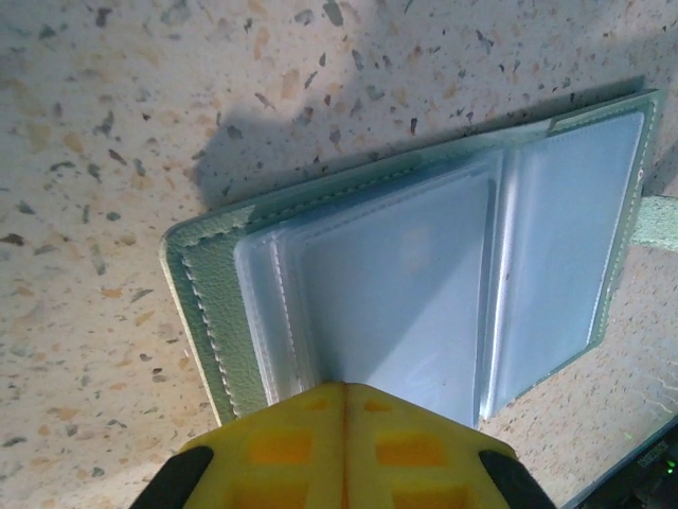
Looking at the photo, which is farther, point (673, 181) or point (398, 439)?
point (673, 181)

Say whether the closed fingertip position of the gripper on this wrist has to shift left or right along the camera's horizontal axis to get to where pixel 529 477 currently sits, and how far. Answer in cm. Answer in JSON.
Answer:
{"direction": "right", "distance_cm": 2.5}

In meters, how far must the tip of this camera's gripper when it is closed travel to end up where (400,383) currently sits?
0.020

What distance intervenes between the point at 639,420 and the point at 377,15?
350 mm

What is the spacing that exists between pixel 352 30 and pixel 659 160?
0.501ft

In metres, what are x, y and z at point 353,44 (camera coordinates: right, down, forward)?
(0.003, -0.039, 0.077)

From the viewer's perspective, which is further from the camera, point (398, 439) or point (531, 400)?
point (531, 400)

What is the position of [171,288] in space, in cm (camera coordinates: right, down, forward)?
(-3.0, 0.6, 7.4)

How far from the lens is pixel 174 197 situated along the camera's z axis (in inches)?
2.75

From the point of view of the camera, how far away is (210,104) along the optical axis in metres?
0.068

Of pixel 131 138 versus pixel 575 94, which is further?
pixel 575 94

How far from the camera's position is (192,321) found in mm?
76

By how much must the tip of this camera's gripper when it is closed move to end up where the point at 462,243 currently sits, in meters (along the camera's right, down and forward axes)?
(0.030, -0.037, 0.010)

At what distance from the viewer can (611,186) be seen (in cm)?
13.8

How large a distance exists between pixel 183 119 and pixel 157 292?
31 millimetres

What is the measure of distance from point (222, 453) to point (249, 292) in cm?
2.7

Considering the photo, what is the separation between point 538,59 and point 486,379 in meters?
0.095

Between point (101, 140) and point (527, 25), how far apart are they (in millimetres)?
97

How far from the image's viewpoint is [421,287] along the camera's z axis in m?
0.100

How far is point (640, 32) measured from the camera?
0.124 m

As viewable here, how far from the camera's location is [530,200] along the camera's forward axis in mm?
114

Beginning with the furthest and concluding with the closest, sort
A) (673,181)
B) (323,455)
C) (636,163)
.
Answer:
(673,181), (636,163), (323,455)

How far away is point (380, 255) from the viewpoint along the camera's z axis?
89mm

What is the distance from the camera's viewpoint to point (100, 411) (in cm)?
7.7

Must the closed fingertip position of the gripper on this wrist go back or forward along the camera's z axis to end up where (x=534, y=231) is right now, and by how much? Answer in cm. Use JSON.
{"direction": "forward", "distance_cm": 2.7}

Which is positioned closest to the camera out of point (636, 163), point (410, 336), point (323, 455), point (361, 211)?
point (323, 455)

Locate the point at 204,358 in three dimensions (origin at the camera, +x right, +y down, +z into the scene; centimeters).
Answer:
(-2.6, 2.0, 8.0)
